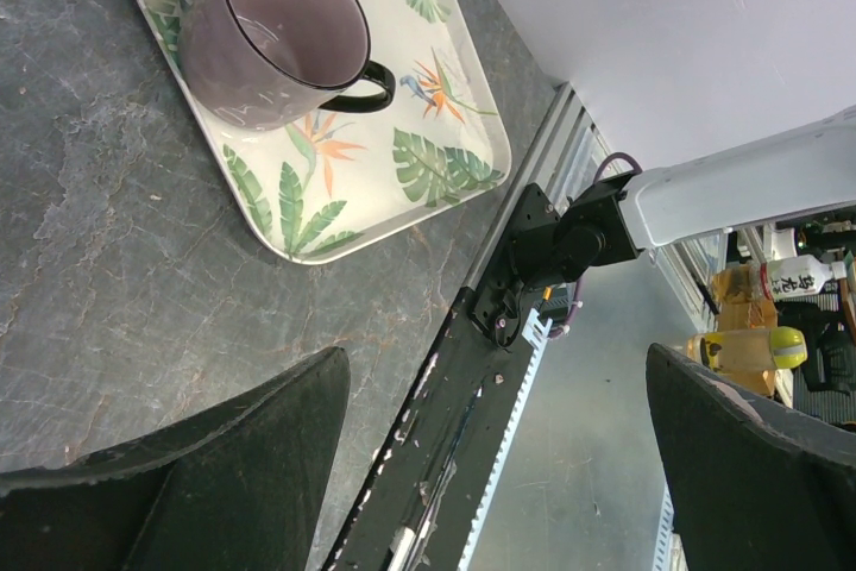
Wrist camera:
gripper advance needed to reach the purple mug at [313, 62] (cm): 25.9
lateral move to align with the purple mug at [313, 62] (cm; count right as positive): -12.4
